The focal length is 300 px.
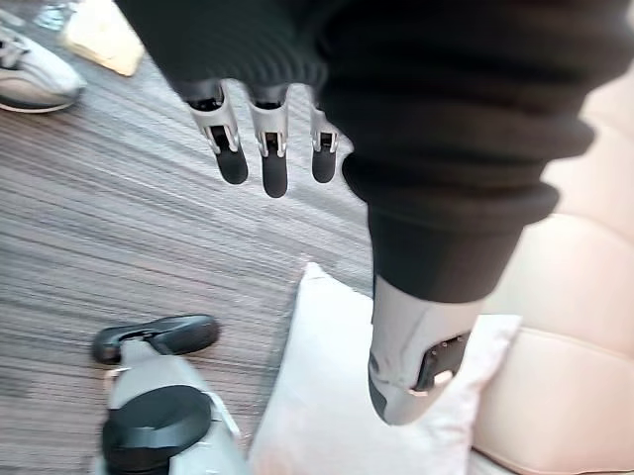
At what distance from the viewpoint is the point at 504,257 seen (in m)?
0.067

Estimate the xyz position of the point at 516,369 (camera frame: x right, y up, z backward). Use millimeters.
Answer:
(317, -206, -500)

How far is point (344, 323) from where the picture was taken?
1.916 ft

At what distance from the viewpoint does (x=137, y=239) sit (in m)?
0.552

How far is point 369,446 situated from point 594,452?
361mm

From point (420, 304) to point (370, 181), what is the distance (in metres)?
0.031

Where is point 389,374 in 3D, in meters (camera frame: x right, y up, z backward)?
(0.019, -0.037, -0.087)

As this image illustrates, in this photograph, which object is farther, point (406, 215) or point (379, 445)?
point (379, 445)

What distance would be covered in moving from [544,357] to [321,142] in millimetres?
535

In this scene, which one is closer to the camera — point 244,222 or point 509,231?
point 509,231

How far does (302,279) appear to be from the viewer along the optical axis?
0.693 m

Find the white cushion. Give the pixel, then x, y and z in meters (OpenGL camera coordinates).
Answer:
[337, 396], at (0.020, -0.257, -0.512)

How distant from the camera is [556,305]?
49.5 cm

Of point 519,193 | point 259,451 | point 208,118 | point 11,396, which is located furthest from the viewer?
point 259,451

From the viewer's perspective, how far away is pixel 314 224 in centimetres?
71.7

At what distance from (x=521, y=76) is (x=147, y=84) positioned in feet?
2.290

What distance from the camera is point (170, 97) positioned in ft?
1.941

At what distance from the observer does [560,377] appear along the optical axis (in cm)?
46.9
